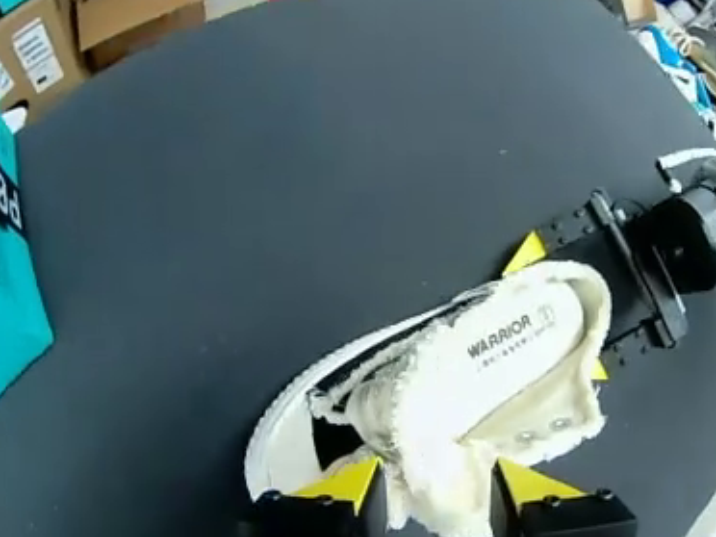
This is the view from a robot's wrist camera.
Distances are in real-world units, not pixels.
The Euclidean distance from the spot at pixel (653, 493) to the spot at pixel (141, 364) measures 420 mm.
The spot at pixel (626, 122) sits 391 mm from the camera.
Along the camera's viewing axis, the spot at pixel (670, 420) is 270 mm out.
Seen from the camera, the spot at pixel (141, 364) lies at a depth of 237 mm.
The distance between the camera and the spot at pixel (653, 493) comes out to 244 mm.
